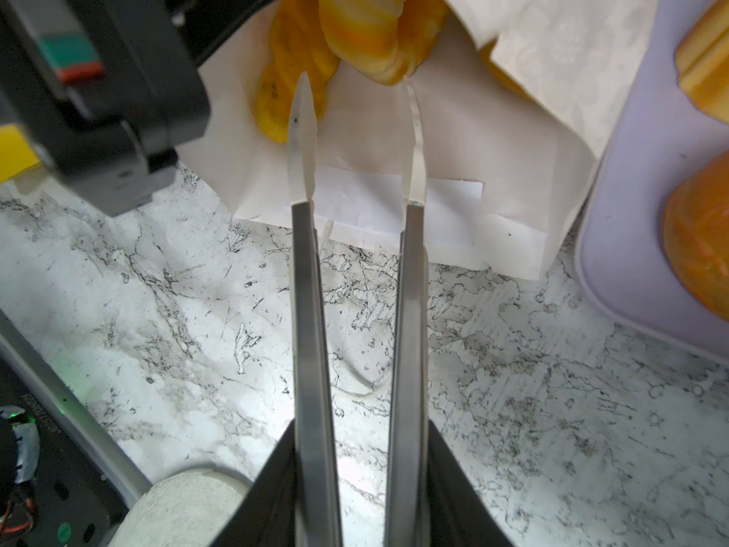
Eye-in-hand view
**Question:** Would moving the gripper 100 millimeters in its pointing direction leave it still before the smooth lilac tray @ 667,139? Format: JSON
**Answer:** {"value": true}

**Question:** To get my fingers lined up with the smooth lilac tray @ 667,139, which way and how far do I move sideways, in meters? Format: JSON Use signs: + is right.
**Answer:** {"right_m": 0.186}

